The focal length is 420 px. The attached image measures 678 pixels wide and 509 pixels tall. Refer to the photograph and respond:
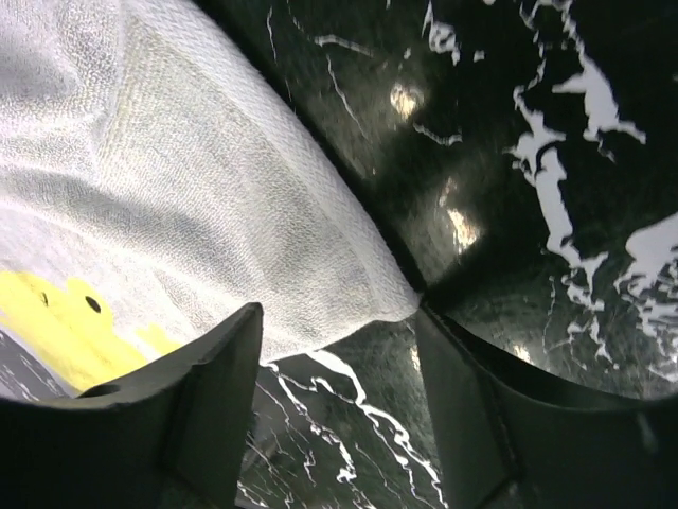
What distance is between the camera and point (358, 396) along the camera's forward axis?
0.659 feet

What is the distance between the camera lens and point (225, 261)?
182mm

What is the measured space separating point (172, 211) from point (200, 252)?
22 millimetres

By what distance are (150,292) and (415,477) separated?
0.177 meters

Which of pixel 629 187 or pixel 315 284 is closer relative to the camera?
pixel 629 187

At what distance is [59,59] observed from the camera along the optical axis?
0.515 ft

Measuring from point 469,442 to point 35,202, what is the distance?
0.252 meters

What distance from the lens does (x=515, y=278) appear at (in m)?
0.126

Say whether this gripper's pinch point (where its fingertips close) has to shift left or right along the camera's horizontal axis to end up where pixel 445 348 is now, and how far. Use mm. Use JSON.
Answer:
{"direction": "right", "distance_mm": 28}

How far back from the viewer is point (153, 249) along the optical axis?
0.201 meters

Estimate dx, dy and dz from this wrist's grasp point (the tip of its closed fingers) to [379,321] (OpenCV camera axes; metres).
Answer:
(0.016, 0.005, 0.015)

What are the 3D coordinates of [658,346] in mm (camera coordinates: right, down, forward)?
(90, 25, 117)

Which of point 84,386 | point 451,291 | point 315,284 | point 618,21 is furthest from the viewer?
point 84,386

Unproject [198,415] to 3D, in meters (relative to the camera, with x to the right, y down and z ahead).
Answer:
(-0.029, 0.031, 0.083)

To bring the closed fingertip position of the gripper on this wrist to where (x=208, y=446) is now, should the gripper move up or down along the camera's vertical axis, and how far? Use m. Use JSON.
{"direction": "down", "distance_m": 0.021}

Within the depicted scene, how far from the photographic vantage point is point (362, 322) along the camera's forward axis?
0.540 feet

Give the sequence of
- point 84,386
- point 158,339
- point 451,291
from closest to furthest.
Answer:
point 451,291, point 158,339, point 84,386

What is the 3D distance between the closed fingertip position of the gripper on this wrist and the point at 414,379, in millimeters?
51

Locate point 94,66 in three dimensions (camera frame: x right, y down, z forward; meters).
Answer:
(-0.092, -0.071, 0.152)

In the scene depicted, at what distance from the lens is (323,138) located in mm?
129

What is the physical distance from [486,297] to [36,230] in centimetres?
27.2

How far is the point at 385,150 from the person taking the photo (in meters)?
0.122

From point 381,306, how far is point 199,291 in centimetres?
9.9

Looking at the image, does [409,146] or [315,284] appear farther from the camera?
[315,284]

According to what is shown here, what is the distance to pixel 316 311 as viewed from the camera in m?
0.171

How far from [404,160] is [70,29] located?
0.130m
